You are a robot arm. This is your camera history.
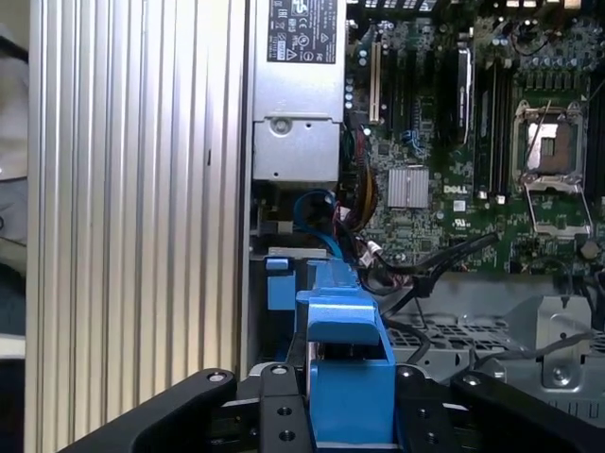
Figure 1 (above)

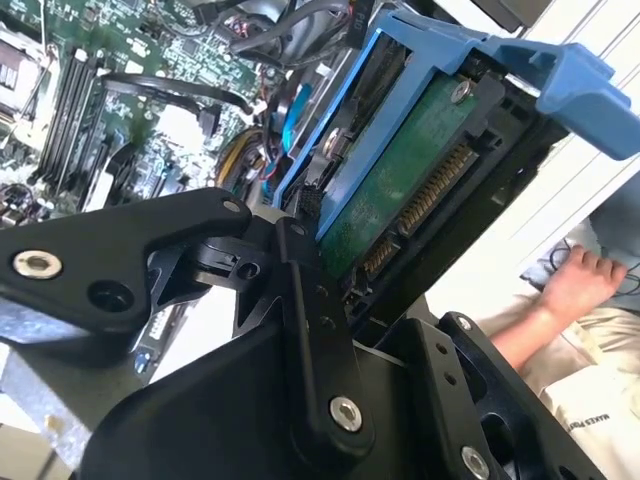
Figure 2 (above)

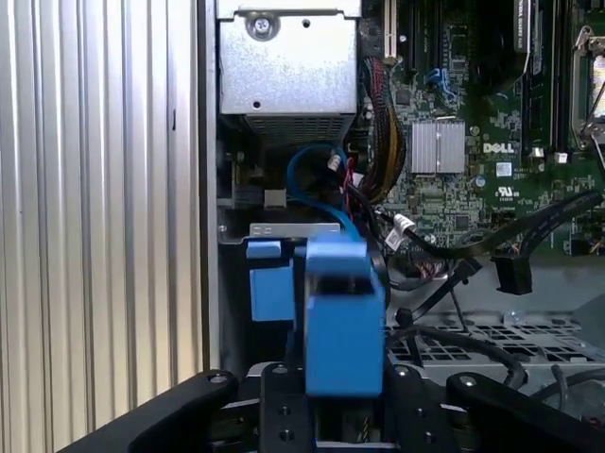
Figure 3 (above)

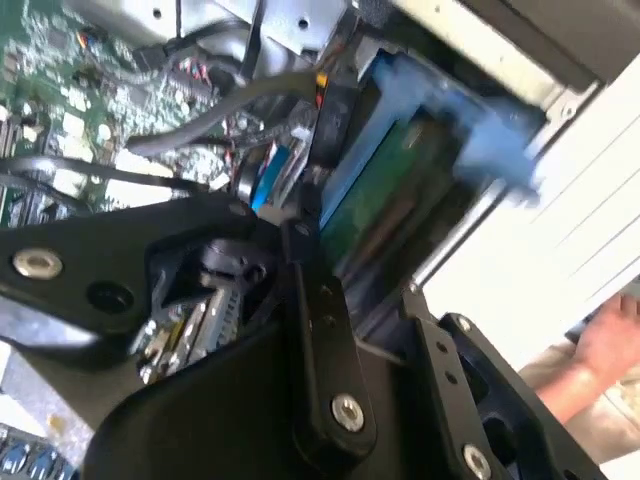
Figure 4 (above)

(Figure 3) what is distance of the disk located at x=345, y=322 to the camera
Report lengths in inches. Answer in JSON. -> {"result_in": 4.2}
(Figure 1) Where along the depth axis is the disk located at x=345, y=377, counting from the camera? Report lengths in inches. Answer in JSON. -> {"result_in": 4.0}
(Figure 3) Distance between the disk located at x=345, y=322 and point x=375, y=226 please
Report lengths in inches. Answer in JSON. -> {"result_in": 5.7}
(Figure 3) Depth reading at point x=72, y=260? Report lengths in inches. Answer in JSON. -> {"result_in": 13.2}
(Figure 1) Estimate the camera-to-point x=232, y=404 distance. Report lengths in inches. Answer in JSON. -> {"result_in": 4.0}
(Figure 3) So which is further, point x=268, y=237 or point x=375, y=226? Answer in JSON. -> {"result": "point x=375, y=226"}
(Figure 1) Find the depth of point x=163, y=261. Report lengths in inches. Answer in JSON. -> {"result_in": 17.4}
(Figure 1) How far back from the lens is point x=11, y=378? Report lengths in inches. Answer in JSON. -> {"result_in": 22.1}
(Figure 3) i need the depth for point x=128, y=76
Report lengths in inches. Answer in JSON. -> {"result_in": 13.1}
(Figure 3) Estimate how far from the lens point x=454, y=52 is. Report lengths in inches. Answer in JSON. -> {"result_in": 12.1}
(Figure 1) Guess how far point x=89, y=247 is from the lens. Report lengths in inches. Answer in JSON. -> {"result_in": 17.5}
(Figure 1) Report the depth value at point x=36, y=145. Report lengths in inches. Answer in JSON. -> {"result_in": 17.3}
